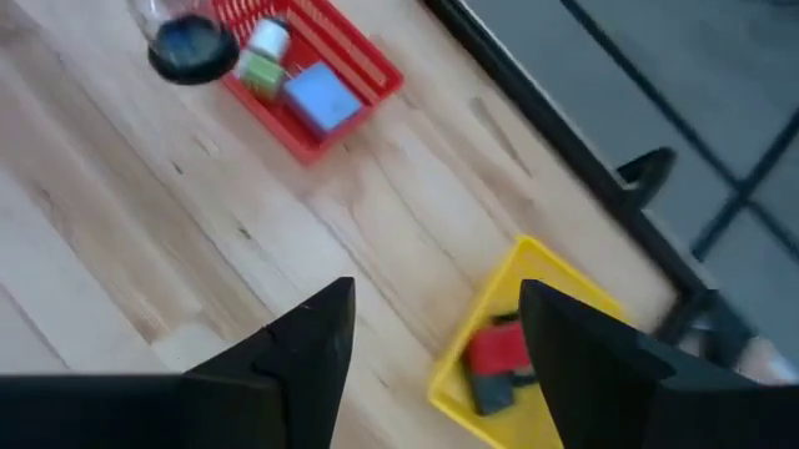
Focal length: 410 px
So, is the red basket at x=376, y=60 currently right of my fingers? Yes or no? no
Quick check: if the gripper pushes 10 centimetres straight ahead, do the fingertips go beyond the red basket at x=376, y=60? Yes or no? no
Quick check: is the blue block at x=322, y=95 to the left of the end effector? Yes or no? yes
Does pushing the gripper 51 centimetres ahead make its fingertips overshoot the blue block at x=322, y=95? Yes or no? yes
